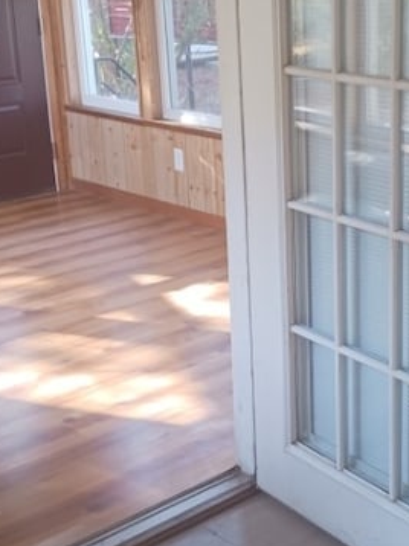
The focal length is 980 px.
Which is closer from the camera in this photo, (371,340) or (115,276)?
(371,340)

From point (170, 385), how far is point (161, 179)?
2350 mm

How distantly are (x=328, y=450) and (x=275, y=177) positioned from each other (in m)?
0.71

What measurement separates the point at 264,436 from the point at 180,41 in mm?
3191

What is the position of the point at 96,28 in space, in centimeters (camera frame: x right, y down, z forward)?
(-65, -148, 595)

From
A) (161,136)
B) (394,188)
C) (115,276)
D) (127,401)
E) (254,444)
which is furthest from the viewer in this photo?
(161,136)

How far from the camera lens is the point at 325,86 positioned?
214 centimetres

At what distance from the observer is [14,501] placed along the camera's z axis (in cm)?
283

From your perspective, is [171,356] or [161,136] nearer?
[171,356]

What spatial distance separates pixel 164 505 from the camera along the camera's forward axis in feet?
8.78

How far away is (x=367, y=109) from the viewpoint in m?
2.08

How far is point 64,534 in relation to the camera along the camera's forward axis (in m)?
2.64

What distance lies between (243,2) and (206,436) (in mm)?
1417

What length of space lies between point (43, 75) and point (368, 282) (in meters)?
4.33

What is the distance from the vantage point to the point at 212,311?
4147 mm

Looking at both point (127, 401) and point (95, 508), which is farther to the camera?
point (127, 401)

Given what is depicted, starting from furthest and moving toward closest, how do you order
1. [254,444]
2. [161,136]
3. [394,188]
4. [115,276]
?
[161,136] → [115,276] → [254,444] → [394,188]

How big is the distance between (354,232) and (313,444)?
2.02ft

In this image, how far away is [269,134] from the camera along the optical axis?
2308mm

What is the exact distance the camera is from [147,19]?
5349 mm

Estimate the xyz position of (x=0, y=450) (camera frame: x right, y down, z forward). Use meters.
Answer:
(-0.62, 0.55, 3.13)

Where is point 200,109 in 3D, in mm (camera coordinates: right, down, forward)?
(-19, -906, 5379)

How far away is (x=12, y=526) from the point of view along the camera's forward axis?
2.70 metres
